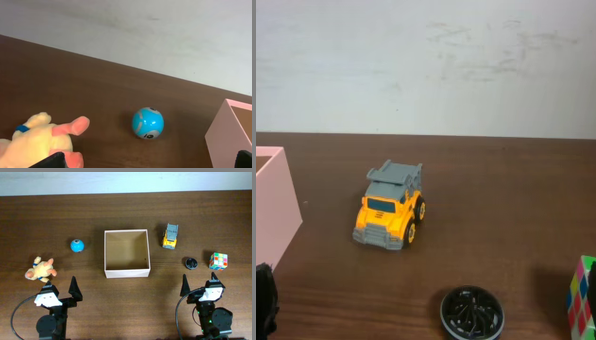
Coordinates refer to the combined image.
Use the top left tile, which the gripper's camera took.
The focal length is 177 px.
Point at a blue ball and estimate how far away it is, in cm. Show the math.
Location: (147, 123)
Edge pixels: (132, 123), (163, 123)
Size in the image = 163 - 132 = 31 px
True size ~ 5.8 cm
Distance from the camera = focal length * true size / size in the image = 177 * 5.8 / 31 = 33.1 cm
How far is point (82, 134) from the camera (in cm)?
31.6
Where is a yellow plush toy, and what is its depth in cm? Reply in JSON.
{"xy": [30, 143], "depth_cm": 21.9}
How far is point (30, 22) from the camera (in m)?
0.556
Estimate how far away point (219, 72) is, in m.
0.613
